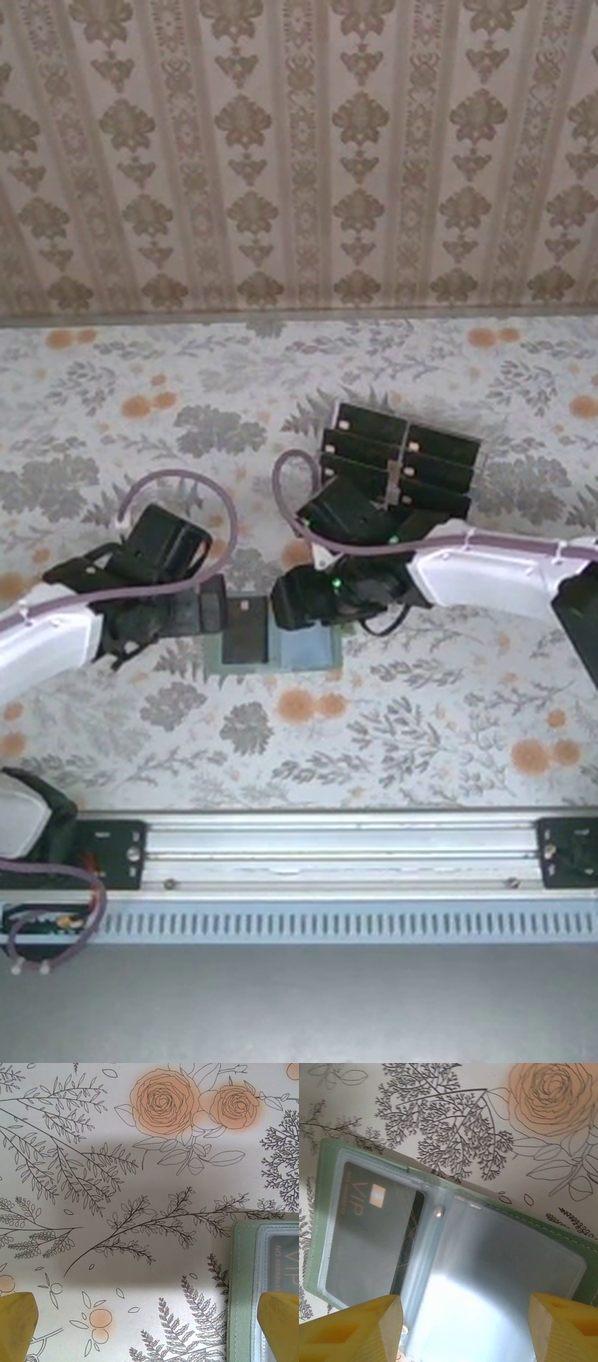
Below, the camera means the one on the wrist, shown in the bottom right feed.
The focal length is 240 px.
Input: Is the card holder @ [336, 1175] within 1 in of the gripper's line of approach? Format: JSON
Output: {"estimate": false}
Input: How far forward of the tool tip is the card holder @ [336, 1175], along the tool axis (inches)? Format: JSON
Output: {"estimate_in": 2.7}
